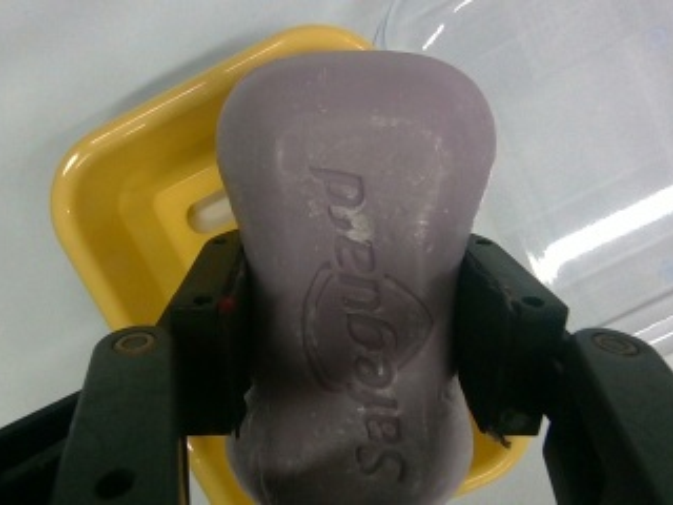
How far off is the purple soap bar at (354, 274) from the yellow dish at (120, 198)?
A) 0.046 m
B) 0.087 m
B)
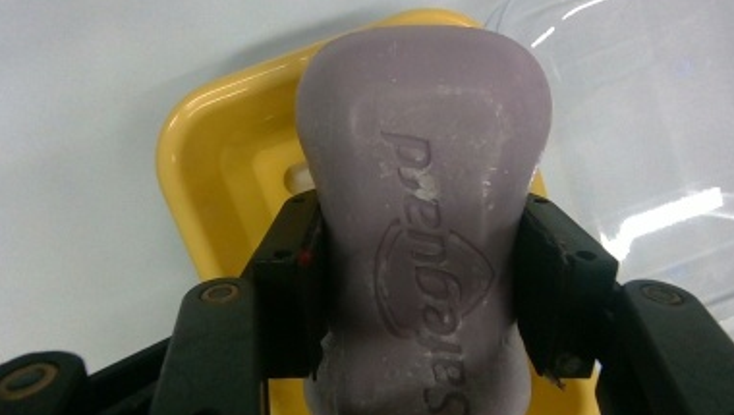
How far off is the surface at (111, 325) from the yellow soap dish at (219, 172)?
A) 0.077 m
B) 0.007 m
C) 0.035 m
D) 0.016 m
A)
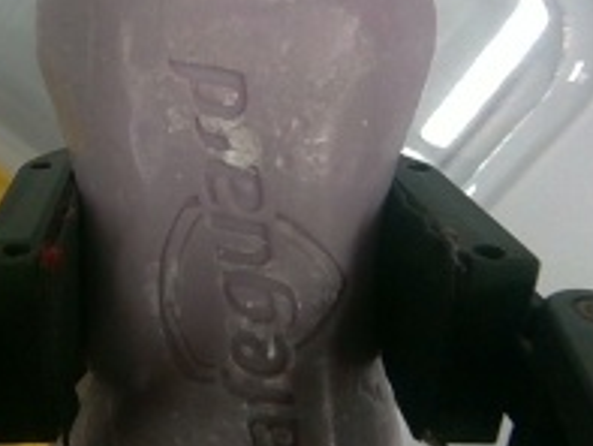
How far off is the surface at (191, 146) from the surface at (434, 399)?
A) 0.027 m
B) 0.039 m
B)
